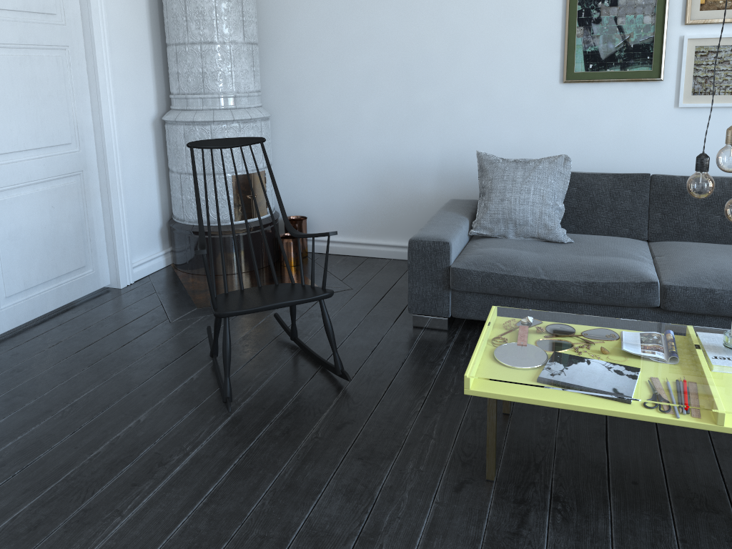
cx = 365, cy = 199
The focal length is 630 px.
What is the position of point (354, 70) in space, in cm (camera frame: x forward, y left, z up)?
(430, 8, 88)

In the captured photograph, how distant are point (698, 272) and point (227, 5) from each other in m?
3.05

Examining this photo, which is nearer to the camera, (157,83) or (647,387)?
(157,83)

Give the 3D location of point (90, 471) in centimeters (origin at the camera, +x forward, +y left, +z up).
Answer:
(215, 94, -93)

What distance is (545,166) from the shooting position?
350cm

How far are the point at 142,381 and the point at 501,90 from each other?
2679 millimetres

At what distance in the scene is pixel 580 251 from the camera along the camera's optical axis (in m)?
3.22

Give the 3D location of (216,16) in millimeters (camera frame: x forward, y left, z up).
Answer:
(3944, 934, 1144)

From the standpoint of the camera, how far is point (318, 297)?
2650 millimetres

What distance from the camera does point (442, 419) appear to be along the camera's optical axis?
2413 mm

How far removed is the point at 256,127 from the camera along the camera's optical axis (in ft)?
13.7

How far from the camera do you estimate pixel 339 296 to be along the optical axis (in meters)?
3.76

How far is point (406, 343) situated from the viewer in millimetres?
3092

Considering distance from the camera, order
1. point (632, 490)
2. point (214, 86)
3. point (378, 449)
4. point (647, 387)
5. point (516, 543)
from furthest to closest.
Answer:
point (647, 387) → point (214, 86) → point (378, 449) → point (632, 490) → point (516, 543)

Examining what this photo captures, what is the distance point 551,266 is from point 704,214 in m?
0.99

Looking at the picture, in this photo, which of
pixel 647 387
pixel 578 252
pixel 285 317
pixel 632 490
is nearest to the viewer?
pixel 632 490

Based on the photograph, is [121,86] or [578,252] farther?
[121,86]

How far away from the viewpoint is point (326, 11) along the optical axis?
4.28 metres

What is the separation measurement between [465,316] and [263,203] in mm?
1749

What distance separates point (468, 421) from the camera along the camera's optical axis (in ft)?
7.88

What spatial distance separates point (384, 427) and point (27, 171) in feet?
7.70

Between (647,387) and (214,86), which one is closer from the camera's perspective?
(214,86)

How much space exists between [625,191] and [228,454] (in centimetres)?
251
